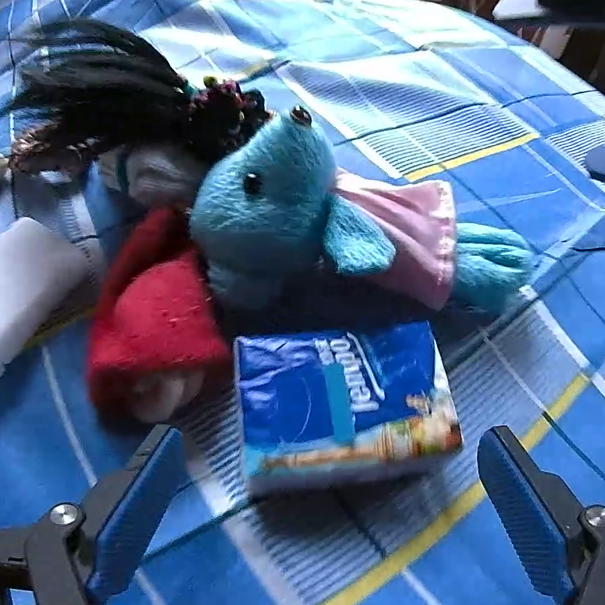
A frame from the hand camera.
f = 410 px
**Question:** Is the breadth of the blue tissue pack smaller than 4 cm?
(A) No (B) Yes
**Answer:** A

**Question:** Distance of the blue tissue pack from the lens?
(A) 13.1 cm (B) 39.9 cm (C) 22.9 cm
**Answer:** A

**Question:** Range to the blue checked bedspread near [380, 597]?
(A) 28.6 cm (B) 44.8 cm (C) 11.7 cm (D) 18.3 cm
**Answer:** C

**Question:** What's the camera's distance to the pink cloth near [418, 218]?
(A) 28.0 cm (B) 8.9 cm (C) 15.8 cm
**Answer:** C

